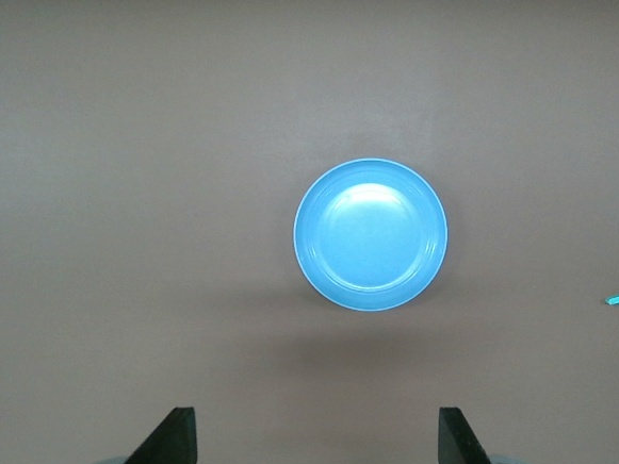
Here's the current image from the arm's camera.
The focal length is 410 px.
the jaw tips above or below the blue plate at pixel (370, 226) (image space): below
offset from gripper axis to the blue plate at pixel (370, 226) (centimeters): 4.4 right, then 7.3 up
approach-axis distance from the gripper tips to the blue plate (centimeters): 39.1
